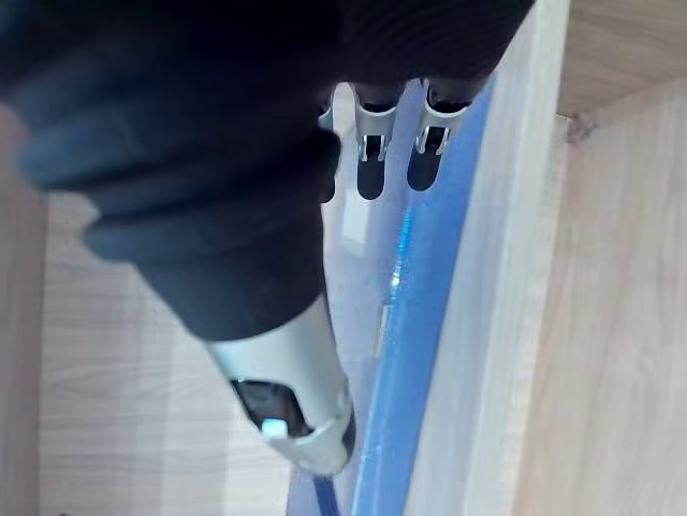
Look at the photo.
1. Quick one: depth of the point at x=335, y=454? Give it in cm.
8.9
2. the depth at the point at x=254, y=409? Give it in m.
0.080
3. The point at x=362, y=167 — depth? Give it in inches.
6.4
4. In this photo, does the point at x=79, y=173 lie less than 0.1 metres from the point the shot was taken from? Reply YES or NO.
YES
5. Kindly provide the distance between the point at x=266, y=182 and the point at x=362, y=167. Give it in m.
0.113
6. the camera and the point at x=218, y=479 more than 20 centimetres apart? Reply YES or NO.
YES
